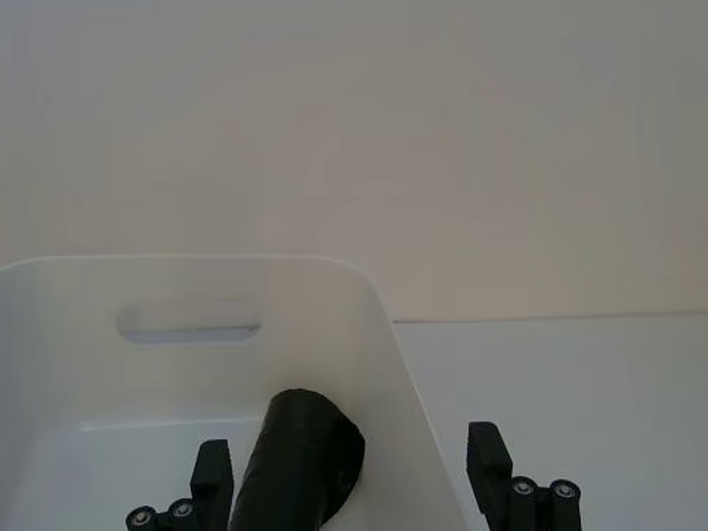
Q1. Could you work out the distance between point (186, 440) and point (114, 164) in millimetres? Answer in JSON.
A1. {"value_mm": 172}

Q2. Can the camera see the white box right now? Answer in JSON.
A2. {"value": true}

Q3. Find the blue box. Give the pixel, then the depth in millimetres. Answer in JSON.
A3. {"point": null, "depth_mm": null}

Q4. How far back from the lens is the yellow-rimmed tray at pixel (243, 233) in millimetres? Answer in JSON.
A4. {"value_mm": null}

